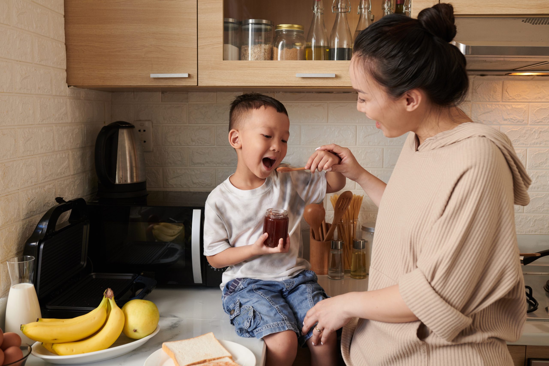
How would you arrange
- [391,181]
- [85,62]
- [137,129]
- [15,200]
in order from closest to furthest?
[391,181] < [15,200] < [85,62] < [137,129]

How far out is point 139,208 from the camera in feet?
5.09

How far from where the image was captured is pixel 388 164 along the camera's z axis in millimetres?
1929

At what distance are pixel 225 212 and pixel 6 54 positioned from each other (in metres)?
0.77

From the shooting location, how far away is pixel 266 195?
1367 mm

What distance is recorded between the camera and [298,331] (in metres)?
1.23

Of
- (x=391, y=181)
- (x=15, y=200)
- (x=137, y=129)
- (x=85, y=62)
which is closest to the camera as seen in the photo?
(x=391, y=181)

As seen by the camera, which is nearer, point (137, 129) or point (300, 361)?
point (300, 361)

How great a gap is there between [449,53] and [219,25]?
0.88 m

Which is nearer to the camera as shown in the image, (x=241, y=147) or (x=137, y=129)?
(x=241, y=147)

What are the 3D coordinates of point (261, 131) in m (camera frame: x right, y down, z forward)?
(-0.04, -0.15, 1.29)

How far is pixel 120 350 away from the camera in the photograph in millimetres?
1122

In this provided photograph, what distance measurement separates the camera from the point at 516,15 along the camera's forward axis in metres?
1.50

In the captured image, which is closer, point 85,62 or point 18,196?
point 18,196

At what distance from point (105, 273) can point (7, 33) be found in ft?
2.73

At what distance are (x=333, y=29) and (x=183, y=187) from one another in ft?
3.06

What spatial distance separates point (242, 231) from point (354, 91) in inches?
33.8

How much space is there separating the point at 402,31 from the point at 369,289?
587mm

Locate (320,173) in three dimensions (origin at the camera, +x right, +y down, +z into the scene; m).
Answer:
(0.15, -0.03, 1.40)

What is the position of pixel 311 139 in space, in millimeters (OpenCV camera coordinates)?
(162, -191, 1928)

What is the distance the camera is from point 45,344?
3.67ft

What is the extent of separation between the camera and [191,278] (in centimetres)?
157

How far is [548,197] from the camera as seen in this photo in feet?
6.20
